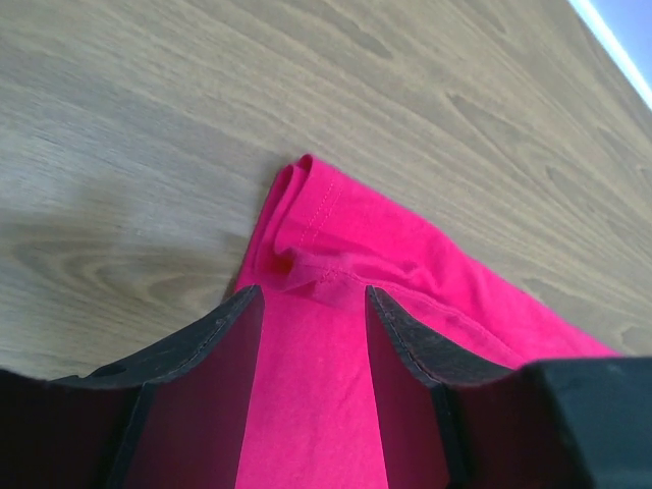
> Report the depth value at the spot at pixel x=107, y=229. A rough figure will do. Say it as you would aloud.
Sixteen centimetres
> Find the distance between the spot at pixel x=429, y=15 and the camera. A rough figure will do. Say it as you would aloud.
Twenty-five centimetres
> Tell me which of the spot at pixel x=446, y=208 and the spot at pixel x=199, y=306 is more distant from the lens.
The spot at pixel x=446, y=208
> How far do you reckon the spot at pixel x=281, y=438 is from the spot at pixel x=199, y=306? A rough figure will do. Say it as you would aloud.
Eight centimetres
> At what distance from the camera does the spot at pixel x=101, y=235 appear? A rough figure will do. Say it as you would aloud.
Sixteen centimetres
